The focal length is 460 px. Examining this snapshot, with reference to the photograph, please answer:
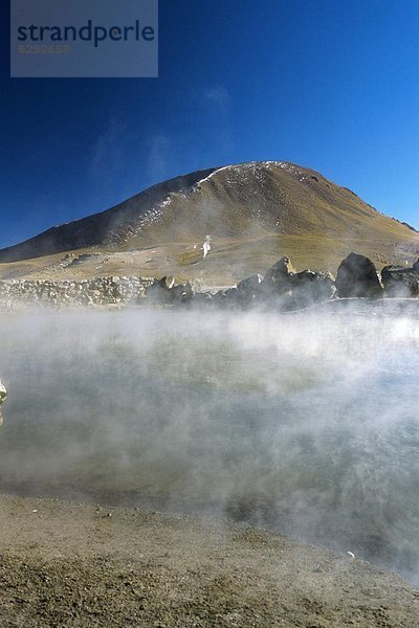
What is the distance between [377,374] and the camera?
9.73 m

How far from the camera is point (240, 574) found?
10.7ft

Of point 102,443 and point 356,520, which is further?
point 102,443

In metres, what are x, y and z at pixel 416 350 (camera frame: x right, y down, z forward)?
(5.42, 0.95, 12.15)

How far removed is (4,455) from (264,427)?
3.47 m

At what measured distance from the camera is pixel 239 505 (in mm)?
4543

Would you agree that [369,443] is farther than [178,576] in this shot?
Yes

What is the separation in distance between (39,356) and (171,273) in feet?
124

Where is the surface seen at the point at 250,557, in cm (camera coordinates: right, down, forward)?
(32, 188, 358)

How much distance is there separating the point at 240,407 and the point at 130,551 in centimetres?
418

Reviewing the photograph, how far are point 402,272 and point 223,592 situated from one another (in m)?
24.4

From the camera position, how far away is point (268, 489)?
484 centimetres

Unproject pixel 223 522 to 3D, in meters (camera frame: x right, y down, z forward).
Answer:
(0.13, 1.90, 4.21)

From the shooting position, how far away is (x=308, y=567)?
343 centimetres

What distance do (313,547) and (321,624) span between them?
1103 mm

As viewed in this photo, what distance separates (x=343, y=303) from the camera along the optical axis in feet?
73.8

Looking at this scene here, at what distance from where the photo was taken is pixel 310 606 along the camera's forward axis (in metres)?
2.89

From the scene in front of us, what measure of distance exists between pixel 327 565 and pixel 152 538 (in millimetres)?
1427

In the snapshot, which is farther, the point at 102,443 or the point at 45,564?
the point at 102,443

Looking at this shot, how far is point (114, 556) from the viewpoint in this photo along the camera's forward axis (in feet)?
11.5

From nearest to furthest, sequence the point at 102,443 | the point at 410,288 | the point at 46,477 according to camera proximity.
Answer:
the point at 46,477 → the point at 102,443 → the point at 410,288

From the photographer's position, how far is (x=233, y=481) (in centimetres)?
502

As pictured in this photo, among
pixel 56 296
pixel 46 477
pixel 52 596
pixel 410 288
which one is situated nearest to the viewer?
pixel 52 596
